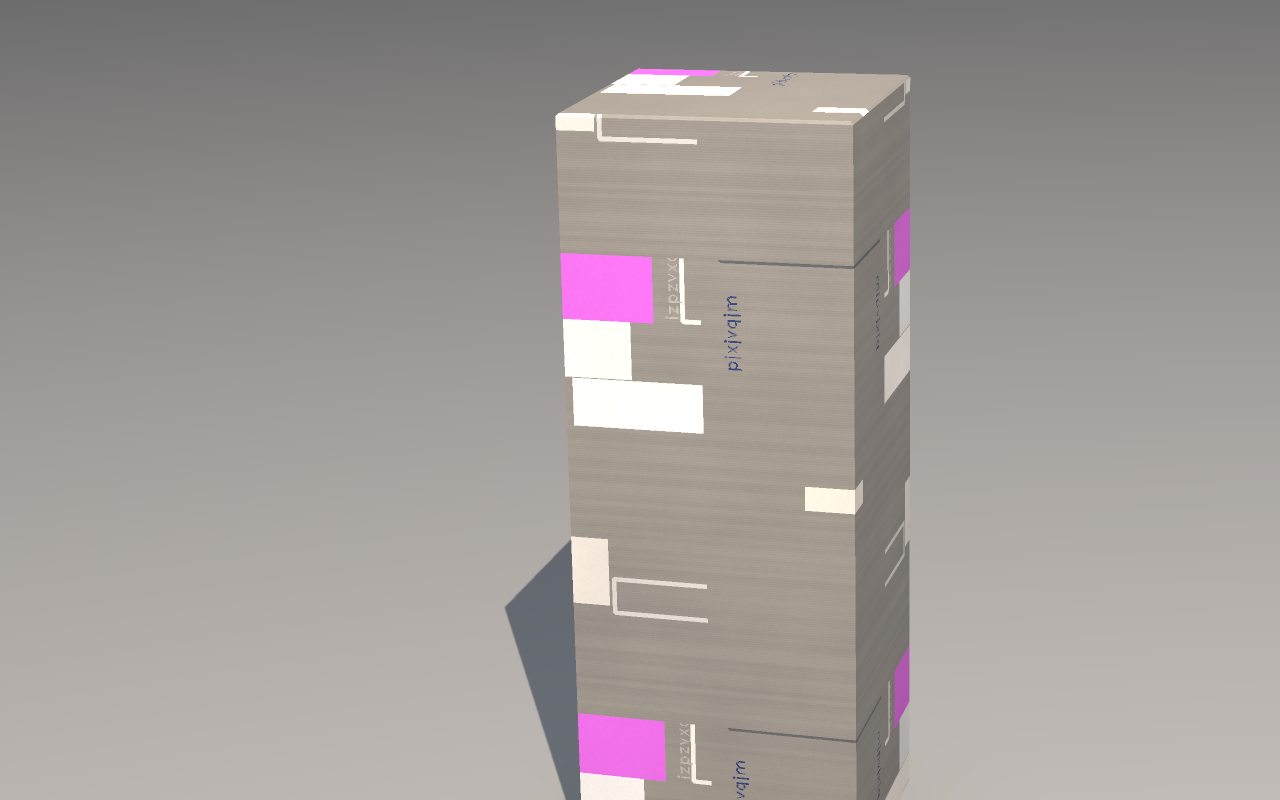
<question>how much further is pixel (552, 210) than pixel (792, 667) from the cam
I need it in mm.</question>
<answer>828mm</answer>
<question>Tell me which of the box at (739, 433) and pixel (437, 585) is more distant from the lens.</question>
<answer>pixel (437, 585)</answer>
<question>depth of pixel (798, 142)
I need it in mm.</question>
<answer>653mm</answer>
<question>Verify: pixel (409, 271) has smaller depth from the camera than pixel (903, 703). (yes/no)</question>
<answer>no</answer>
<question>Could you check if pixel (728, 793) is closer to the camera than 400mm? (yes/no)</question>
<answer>no</answer>
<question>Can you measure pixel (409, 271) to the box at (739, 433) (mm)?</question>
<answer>728mm</answer>
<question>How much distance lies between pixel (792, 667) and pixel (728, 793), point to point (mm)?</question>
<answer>42mm</answer>
